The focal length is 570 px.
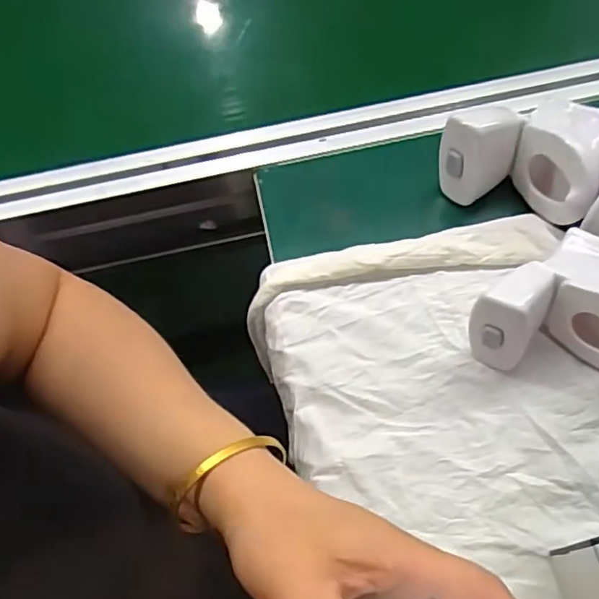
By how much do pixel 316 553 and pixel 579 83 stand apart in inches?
17.60

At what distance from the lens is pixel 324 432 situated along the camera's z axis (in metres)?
0.36

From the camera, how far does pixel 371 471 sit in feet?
1.14

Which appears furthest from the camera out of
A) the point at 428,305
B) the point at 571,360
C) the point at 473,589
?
the point at 428,305

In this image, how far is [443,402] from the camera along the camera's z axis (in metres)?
0.36

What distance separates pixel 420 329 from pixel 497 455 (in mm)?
102

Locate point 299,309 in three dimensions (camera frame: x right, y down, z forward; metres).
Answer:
(0.002, 0.009, 0.412)

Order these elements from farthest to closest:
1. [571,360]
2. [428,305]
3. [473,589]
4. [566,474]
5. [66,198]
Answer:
1. [66,198]
2. [428,305]
3. [571,360]
4. [566,474]
5. [473,589]

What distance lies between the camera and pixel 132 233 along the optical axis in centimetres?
52.6

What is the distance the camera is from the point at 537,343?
375 mm

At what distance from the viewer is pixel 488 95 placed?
0.49 meters

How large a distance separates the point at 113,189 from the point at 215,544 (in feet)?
0.99

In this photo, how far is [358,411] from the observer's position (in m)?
0.37

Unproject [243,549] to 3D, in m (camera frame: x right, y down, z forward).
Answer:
(-0.022, 0.104, 0.229)

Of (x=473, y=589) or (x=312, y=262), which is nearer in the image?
(x=473, y=589)

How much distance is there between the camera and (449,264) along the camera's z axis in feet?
1.34

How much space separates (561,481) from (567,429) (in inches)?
1.34

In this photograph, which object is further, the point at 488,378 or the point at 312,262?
the point at 312,262

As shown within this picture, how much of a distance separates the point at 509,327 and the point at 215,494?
0.20 metres

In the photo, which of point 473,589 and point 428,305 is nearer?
point 473,589

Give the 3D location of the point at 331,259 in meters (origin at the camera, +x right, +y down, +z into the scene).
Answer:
(0.025, -0.027, 0.419)

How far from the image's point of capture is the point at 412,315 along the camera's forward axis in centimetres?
40.0

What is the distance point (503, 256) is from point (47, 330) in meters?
0.30
